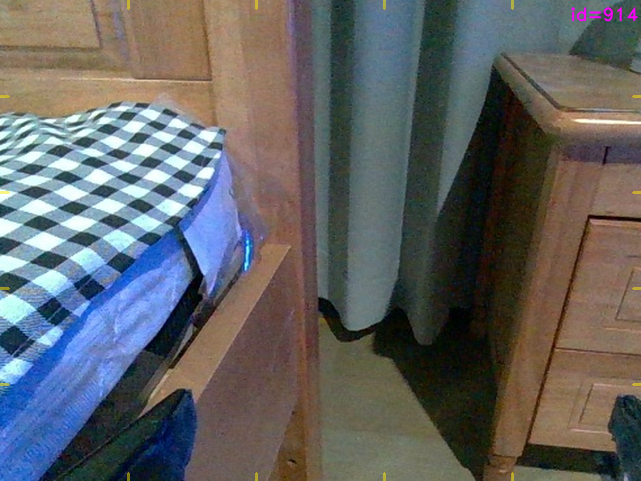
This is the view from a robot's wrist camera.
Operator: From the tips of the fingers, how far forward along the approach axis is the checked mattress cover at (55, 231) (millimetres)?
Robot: 136 millimetres forward.
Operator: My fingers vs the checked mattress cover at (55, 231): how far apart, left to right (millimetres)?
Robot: Just about 140 millimetres left.
